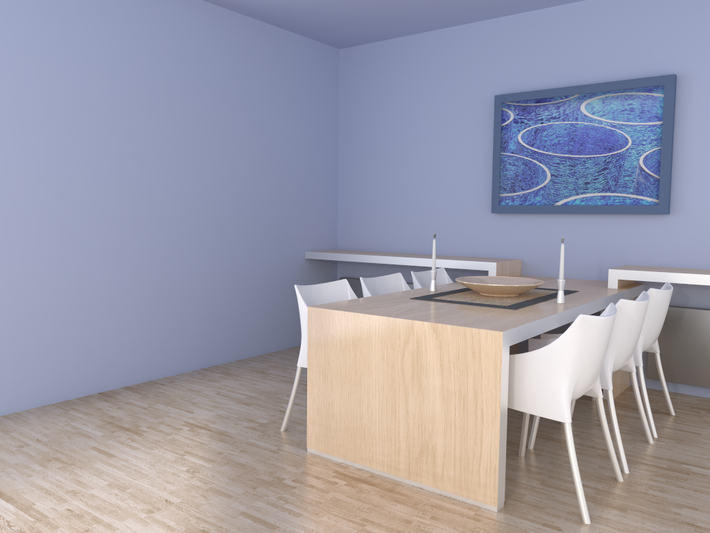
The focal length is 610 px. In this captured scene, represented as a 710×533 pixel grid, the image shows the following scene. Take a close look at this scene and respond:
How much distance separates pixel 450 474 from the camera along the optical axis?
2537 mm

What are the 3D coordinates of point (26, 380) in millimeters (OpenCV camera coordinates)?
(-1928, 668, 3603)

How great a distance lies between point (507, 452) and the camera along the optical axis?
304 cm

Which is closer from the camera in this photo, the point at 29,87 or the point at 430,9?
the point at 29,87

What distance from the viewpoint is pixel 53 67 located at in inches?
143

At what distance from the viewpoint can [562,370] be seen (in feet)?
7.86

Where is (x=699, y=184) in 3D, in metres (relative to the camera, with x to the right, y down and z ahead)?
(2.23, -0.53, 3.98)

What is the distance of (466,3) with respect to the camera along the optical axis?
4.45 metres

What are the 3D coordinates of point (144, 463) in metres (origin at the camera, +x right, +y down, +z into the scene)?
(-0.98, 0.91, 2.86)

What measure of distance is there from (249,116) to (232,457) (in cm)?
285

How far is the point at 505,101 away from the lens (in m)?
4.68

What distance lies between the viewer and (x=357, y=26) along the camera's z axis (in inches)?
197

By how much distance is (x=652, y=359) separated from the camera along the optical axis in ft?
13.6

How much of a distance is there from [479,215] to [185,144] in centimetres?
232

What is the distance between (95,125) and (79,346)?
1.39m

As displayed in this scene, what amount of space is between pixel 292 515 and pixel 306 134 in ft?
12.1

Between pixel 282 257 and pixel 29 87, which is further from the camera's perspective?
pixel 282 257

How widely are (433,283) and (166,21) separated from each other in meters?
2.57

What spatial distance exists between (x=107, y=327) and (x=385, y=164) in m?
2.71

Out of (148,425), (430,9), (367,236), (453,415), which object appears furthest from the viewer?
(367,236)

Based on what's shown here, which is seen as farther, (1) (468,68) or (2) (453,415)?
(1) (468,68)

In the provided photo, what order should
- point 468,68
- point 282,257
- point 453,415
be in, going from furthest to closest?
point 282,257 > point 468,68 > point 453,415

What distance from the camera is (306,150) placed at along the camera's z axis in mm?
5411
